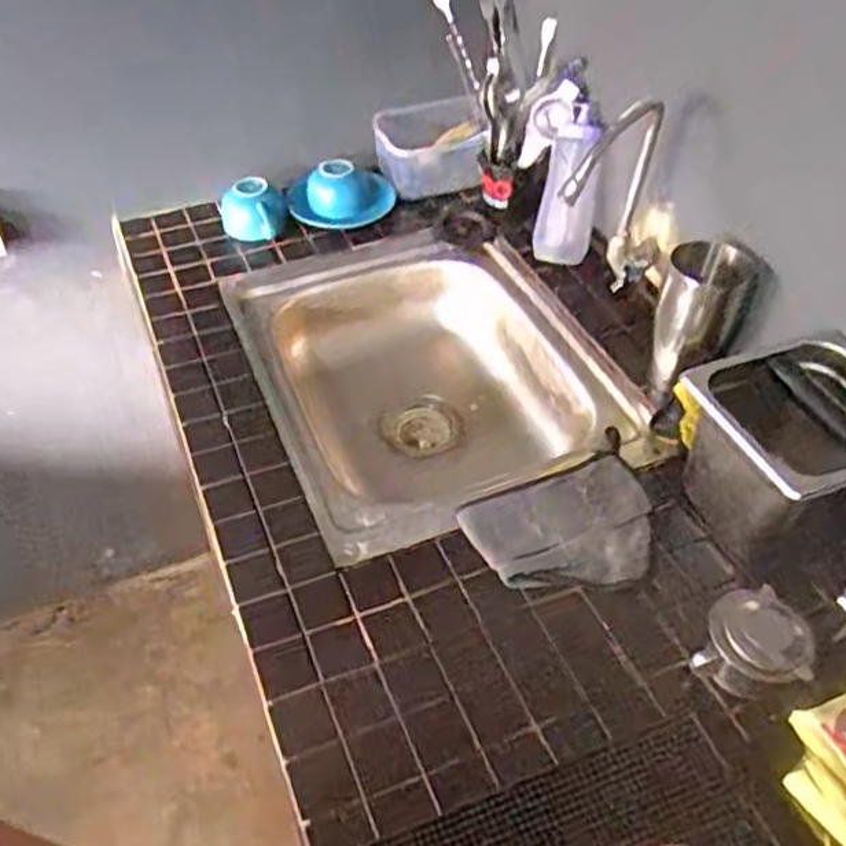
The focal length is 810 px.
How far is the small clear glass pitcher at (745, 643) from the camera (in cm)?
67.4
